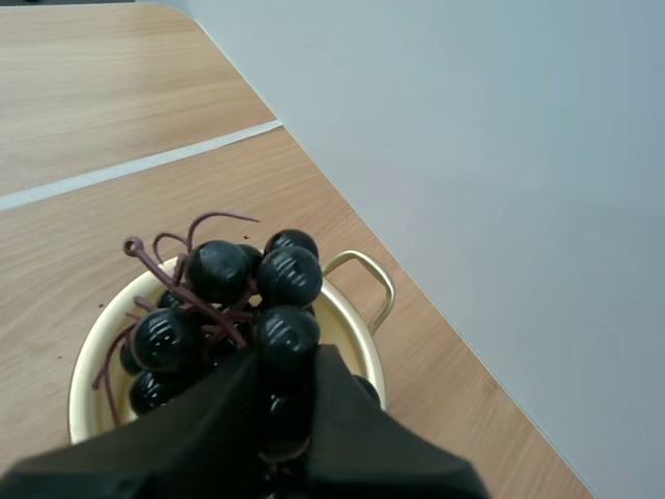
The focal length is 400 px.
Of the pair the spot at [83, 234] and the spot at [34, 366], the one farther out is the spot at [83, 234].
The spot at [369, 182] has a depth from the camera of 0.378 metres.
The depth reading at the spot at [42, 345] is 0.251 metres.
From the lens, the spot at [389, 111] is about 0.328 metres away.
